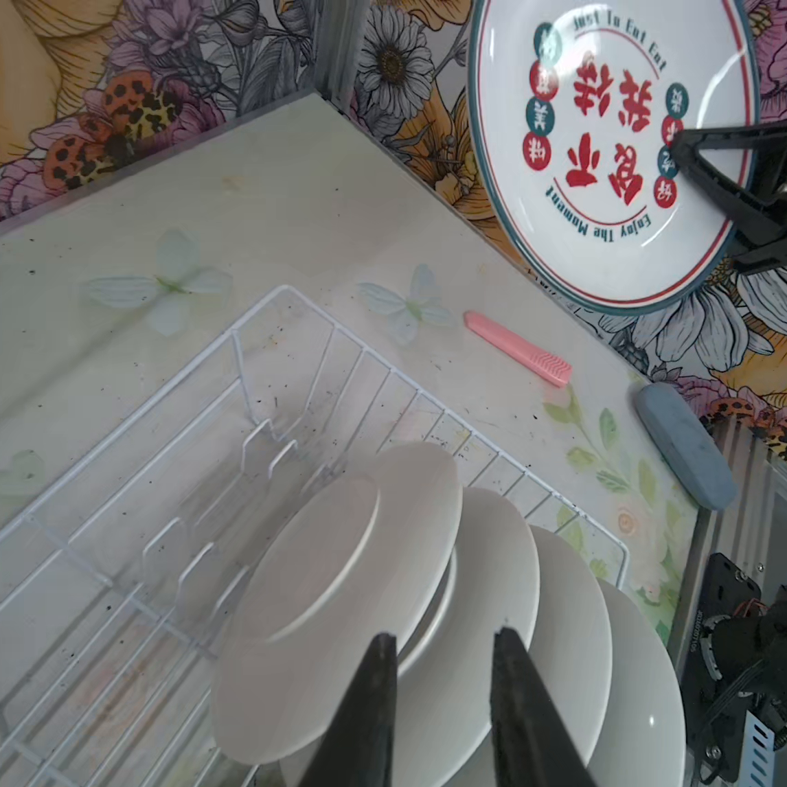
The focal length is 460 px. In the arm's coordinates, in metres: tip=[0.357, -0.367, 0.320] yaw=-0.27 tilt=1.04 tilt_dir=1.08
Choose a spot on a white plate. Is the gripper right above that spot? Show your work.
White plate: at (278, 685)
Spot straight below the gripper: (328, 678)
Gap right in the image ≈ -0.020 m
Gap up in the image ≈ -0.002 m
Image right, in the arm's axes = (cos(yaw), sin(yaw)) = (cos(-0.27), sin(-0.27)) = (0.964, -0.267)
Image up, in the arm's axes = (-sin(yaw), cos(yaw)) = (0.267, 0.964)
Move = gap right * image right + gap up * image up = -0.020 * (0.964, -0.267) + (-0.002) * (0.267, 0.964) = (-0.020, 0.003) m
New position = tip + move = (0.357, -0.367) + (-0.020, 0.003) = (0.337, -0.364) m
Length of the move = sqrt((-0.020)^2 + 0.003^2) = 0.02022 m
Lined up (within 0.02 m)? 0.02022 >= 0.02, so no
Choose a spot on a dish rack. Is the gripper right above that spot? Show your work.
Dish rack: at (21, 705)
Spot straight below the gripper: (328, 678)
Gap right in the image ≈ -0.161 m
Gap up in the image ≈ -0.011 m
Image right, in the arm's axes = (cos(yaw), sin(yaw)) = (cos(-0.27), sin(-0.27)) = (0.964, -0.267)
Image up, in the arm's axes = (-sin(yaw), cos(yaw)) = (0.267, 0.964)
Move = gap right * image right + gap up * image up = -0.161 * (0.964, -0.267) + (-0.011) * (0.267, 0.964) = (-0.158, 0.032) m
New position = tip + move = (0.357, -0.367) + (-0.158, 0.032) = (0.199, -0.335) m
Length of the move = sqrt((-0.158)^2 + 0.032^2) = 0.161 m
Lined up (within 0.02 m)? 0.161 >= 0.02, so no
